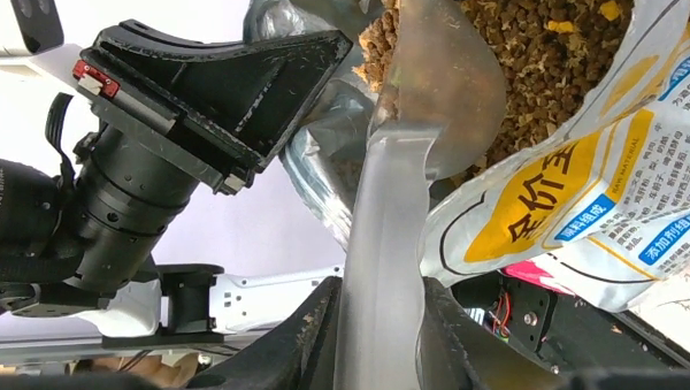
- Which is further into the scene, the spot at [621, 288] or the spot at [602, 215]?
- That's the spot at [621, 288].
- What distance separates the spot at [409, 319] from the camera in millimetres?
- I'd say 125 millimeters.
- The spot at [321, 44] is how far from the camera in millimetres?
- Its depth is about 261 millimeters.
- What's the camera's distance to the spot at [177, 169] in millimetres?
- Its depth is about 277 millimeters.
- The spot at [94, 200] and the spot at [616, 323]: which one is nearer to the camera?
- The spot at [94, 200] is the nearer one.
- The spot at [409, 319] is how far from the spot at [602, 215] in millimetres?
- approx 136 millimeters
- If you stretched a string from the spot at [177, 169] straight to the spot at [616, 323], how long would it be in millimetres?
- About 355 millimeters apart.
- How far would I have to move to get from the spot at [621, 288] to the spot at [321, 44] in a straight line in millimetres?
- They're about 203 millimeters apart.
